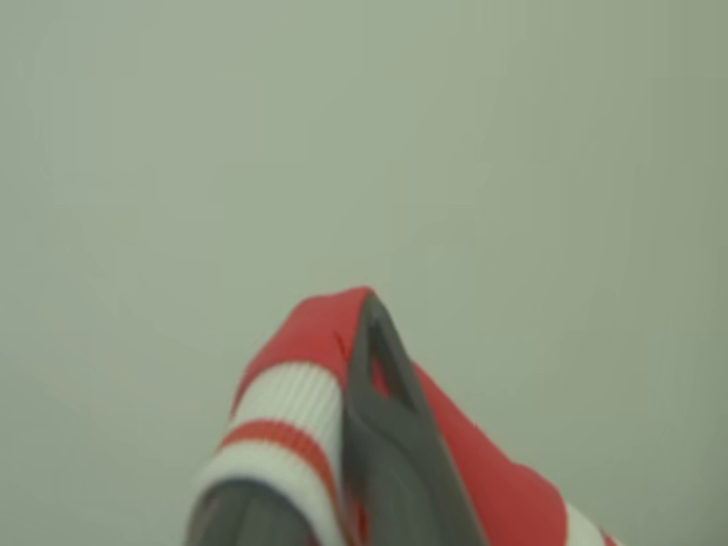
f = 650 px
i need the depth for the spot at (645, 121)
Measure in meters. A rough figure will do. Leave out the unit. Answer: 0.64
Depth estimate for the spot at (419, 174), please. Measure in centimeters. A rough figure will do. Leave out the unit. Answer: 59
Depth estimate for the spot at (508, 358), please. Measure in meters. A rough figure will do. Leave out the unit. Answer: 0.64
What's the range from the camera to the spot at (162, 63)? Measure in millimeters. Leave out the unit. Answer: 515
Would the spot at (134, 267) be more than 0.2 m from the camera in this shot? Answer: Yes.
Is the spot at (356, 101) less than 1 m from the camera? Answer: Yes.
